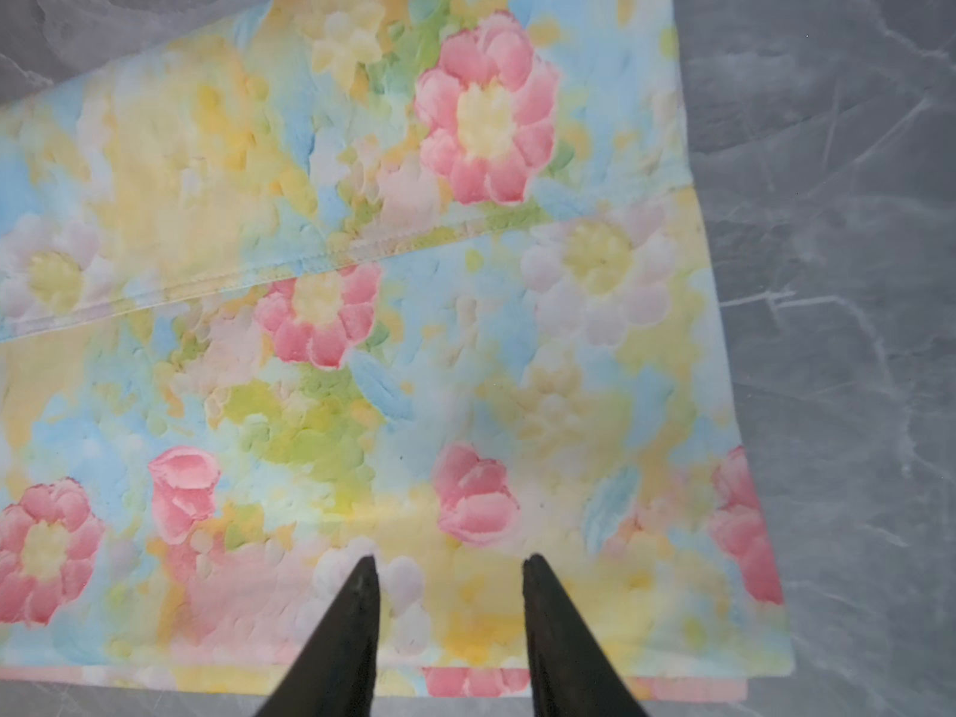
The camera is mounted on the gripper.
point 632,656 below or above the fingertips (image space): Below
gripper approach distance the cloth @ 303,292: 0.073 metres
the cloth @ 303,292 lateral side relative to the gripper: Left
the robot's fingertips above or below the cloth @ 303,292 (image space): Below
